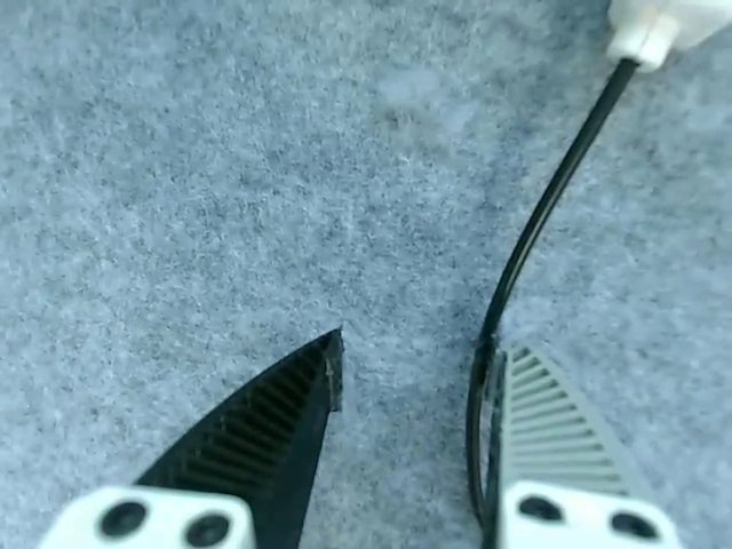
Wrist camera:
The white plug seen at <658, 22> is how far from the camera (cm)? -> It's 9.4 cm away.
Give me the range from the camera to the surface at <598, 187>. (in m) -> 0.114 m, roughly.
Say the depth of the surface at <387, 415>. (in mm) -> Somewhere near 135 mm.
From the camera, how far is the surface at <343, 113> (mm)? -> The camera is 124 mm from the surface at <343, 113>.
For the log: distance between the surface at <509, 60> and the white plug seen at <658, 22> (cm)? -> Somewhere around 2.9 cm.
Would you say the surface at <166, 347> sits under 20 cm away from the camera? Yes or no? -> yes
